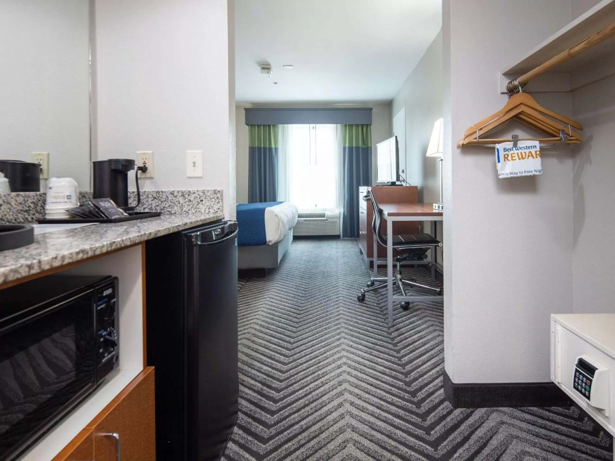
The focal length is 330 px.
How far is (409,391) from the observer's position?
1481 millimetres

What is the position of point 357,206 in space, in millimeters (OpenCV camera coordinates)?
(937, -439, 6100)

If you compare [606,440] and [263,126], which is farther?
[263,126]

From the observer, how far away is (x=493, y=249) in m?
1.32

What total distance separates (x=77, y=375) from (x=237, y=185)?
575 cm

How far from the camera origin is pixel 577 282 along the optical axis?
129 centimetres

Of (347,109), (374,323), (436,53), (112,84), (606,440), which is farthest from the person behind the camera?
(347,109)

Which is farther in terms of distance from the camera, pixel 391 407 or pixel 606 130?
pixel 391 407

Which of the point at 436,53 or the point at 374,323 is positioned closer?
the point at 374,323

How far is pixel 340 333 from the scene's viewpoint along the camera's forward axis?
2114 mm

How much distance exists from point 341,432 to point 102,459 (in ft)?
2.82

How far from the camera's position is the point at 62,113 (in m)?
1.33

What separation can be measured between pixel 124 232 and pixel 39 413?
0.37 metres

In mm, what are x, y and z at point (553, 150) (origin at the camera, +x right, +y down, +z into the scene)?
(983, -321, 1291)

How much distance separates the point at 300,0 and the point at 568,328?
3.04m

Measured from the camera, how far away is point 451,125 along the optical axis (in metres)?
1.32

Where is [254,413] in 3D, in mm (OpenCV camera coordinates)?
(-215, 746, 1365)

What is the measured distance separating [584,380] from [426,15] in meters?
3.26

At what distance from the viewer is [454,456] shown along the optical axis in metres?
1.11

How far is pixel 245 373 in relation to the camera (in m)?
1.66

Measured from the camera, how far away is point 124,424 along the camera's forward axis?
71 cm

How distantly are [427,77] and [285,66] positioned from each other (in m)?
1.77

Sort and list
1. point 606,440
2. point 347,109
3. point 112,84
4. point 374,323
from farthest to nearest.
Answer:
point 347,109
point 374,323
point 112,84
point 606,440
